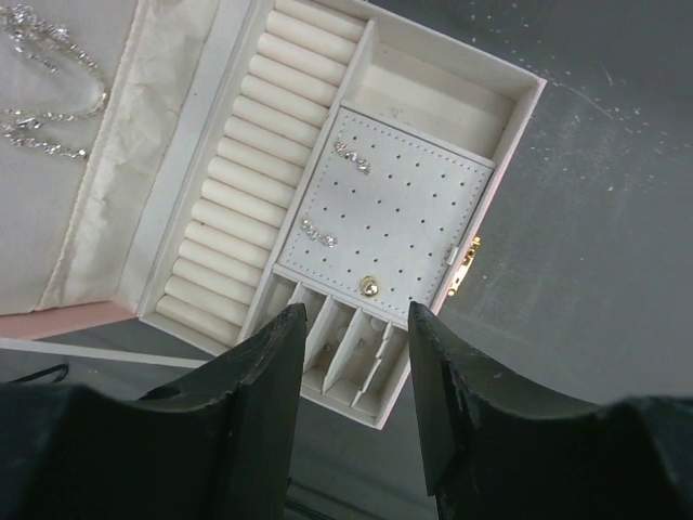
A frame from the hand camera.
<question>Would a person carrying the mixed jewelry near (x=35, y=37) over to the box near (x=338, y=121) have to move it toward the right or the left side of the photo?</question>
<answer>right</answer>
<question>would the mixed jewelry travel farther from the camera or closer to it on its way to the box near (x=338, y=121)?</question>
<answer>farther</answer>
